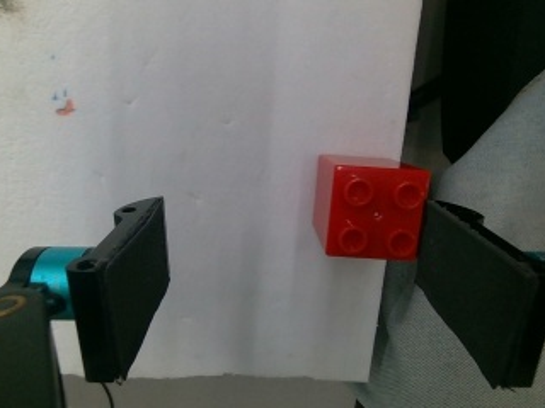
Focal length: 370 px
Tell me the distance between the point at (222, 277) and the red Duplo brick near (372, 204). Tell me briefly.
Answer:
Around 81 millimetres.
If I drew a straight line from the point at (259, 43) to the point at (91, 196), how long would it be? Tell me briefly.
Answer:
Roughly 100 millimetres in a straight line.
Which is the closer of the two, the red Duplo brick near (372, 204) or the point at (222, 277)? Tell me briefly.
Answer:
The red Duplo brick near (372, 204) is nearer the lens.
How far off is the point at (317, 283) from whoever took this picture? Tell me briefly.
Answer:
172 millimetres or so.
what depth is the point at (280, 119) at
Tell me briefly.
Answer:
About 157 millimetres.
